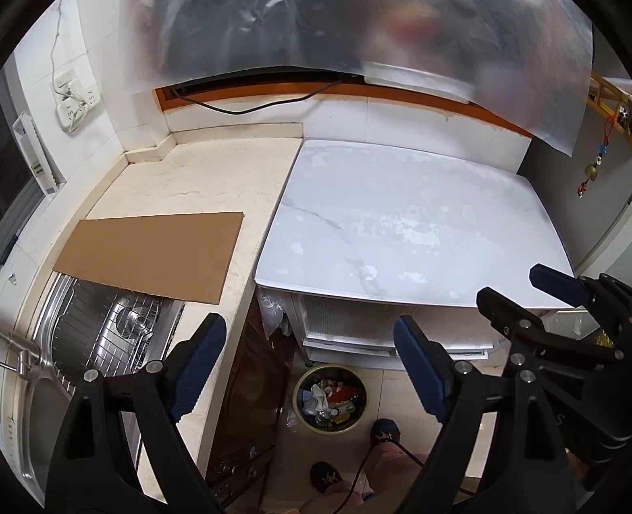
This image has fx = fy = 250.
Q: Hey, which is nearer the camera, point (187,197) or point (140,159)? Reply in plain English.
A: Of point (187,197) and point (140,159), the shallower in depth is point (187,197).
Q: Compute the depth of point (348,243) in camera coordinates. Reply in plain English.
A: The distance between the lens and point (348,243) is 0.412 m.
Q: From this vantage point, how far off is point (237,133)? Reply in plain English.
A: In this image, the depth of point (237,133) is roughly 0.618 m.
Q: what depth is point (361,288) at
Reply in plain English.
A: Point (361,288) sits 0.365 m from the camera.
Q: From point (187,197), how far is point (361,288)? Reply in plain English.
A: A straight line from point (187,197) to point (361,288) would be 0.415 m long.
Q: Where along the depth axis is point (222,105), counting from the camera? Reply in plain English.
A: Seen from the camera, point (222,105) lies at a depth of 0.549 m.
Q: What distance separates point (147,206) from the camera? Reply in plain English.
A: In camera coordinates, point (147,206) has a depth of 0.486 m.
